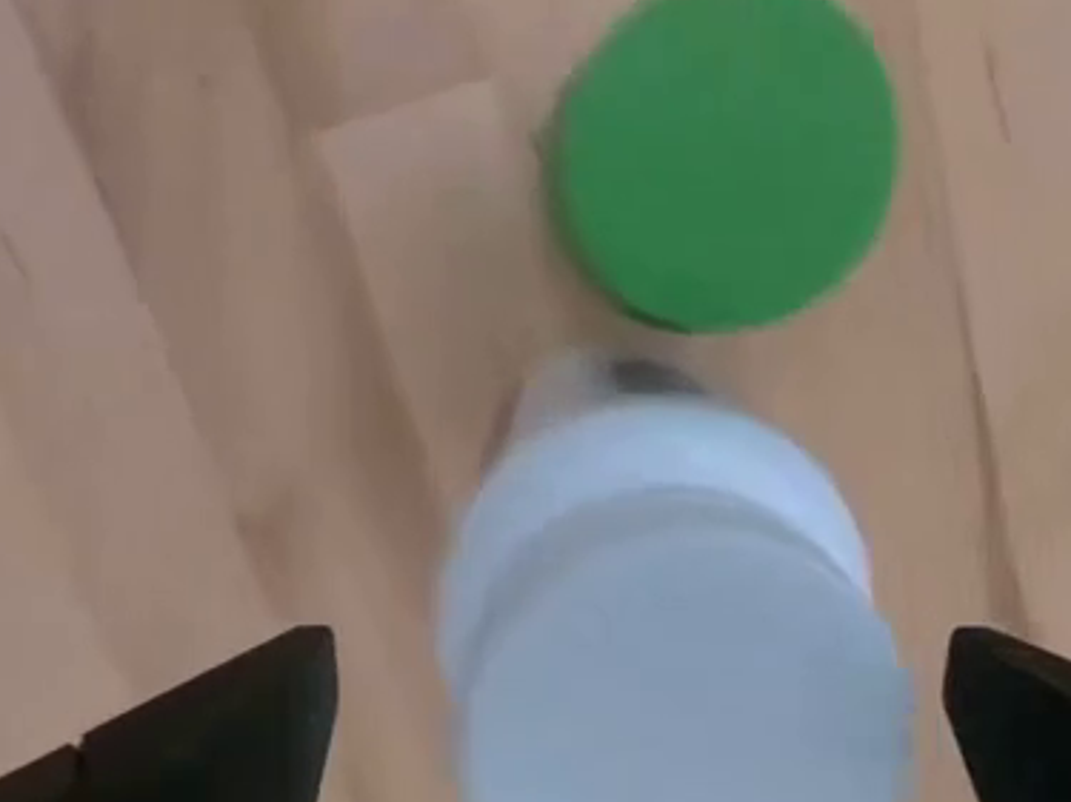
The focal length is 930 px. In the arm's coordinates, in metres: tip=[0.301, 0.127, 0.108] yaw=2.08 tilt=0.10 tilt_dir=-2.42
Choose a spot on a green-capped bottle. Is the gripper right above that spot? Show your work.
Green-capped bottle: pixel (723, 149)
Spot straight below the gripper: (620, 454)
Offset right in the picture ≈ 0.008 m
Offset up in the picture ≈ 0.058 m
Picture right, in the arm's axes = (cos(yaw), sin(yaw)) = (cos(2.08), sin(2.08)) = (-0.487, 0.873)
Picture up, in the arm's axes = (-sin(yaw), cos(yaw)) = (-0.873, -0.487)
Move = offset right · picture right + offset up · picture up = 0.008 · (-0.487, 0.873) + 0.058 · (-0.873, -0.487) = (-0.055, -0.021) m
Target = tip + move = (0.301, 0.127) + (-0.055, -0.021) = (0.246, 0.106) m
Length of the move = √((-0.055)² + (-0.021)²) = 0.059 m
Lined up (within 0.02 m)? 0.059 ≥ 0.02, so no
